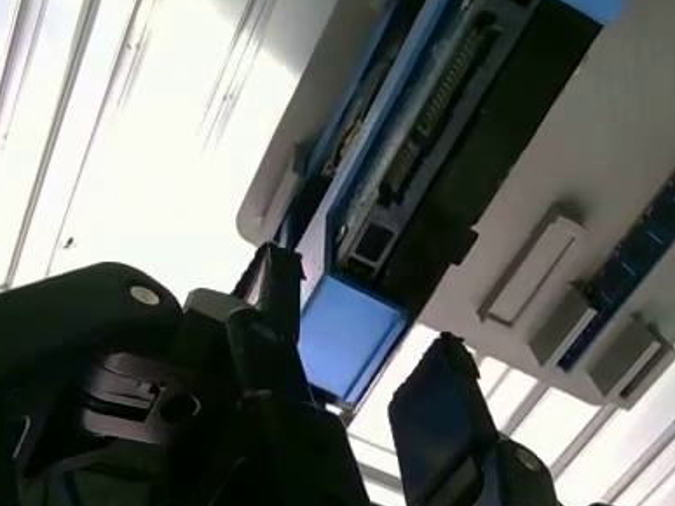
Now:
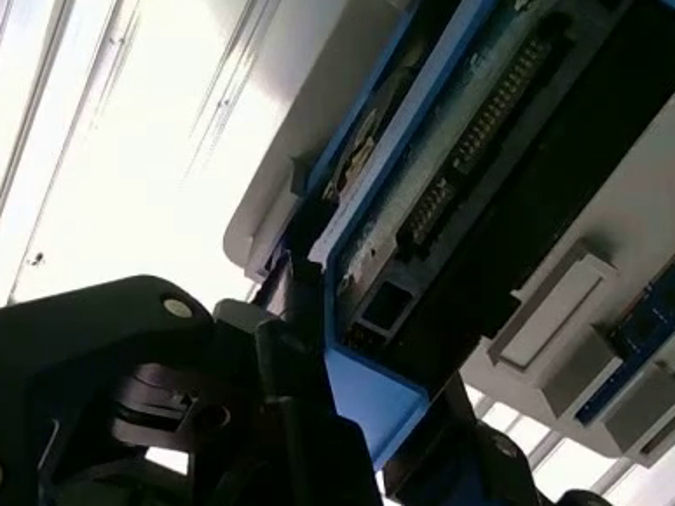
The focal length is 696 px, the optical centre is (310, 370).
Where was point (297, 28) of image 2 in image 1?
[292, 27]
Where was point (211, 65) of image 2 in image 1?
[218, 63]
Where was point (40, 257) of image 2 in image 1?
[71, 241]
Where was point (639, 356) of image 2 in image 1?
[611, 306]
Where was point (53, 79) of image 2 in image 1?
[80, 81]
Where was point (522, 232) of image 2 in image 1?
[471, 175]
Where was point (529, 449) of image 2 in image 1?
[519, 401]
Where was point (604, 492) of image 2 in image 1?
[590, 440]
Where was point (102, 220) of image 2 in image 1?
[125, 206]
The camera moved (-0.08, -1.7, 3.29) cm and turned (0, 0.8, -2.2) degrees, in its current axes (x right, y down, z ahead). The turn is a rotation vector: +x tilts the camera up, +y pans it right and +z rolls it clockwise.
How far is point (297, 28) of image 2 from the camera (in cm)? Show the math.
Match in image 1: (292, 27)
Lens distortion: small
Corrected for the turn = (292, 27) rotated by (0, -0.8, 2.2) degrees = (295, 26)
Shift in x = 295 - 297 = -2 px, too small to triangulate
Depth by eye ≈ 23.6 cm
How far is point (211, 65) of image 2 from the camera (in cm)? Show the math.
Match in image 1: (218, 63)
Lens distortion: small
Corrected for the turn = (218, 63) rotated by (0, -0.8, 2.2) degrees = (220, 59)
Shift in x = 220 - 211 = 9 px, too small to triangulate
Depth by eye ≈ 24.3 cm
